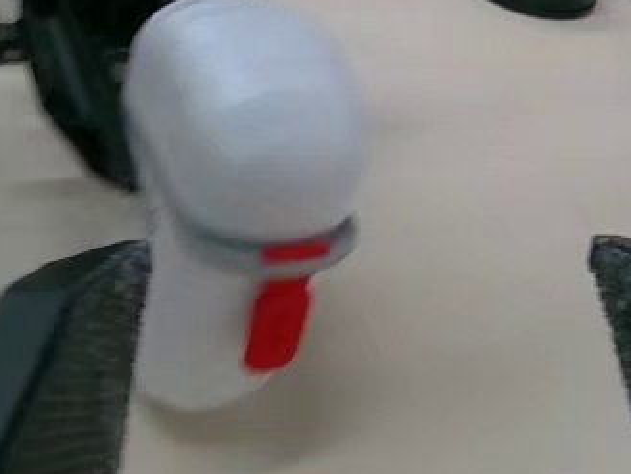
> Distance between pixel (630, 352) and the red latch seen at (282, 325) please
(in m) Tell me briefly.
roughly 0.084 m
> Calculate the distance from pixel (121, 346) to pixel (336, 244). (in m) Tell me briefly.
Approximately 0.069 m.
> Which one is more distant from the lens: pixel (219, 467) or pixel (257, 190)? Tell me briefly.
Pixel (219, 467) is farther.
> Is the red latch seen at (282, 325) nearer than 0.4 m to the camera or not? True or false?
True.
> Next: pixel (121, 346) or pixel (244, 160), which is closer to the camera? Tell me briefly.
Pixel (121, 346).
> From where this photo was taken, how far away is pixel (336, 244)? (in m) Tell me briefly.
About 0.152 m.
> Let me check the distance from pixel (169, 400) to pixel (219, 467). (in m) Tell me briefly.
I get 0.020 m.
